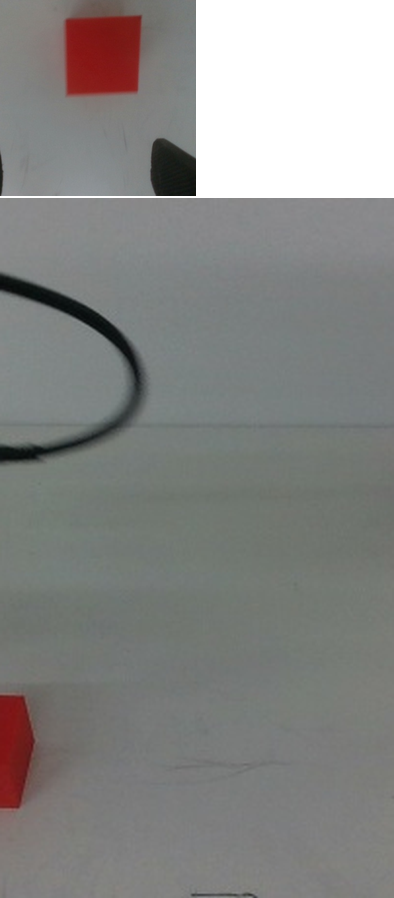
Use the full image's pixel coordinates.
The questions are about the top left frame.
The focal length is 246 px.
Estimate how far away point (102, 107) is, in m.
0.23
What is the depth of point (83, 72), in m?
0.17
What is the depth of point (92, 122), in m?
0.23
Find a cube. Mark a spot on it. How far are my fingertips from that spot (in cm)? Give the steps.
Where the fingertips would meet: pixel (79, 162), depth ≈ 11.9 cm
Cube: pixel (103, 54), depth ≈ 16.5 cm
Ahead = object depth - fingertip depth = 16.5 - 11.9 = 4.6 cm
Right of the fingertips ≈ 1.8 cm
Down from the fingertips ≈ -6.0 cm
Straight-line distance = √(ahead² + right² + down²) = √(4.6² + 1.8² + (-6.0)²) = 7.8 cm
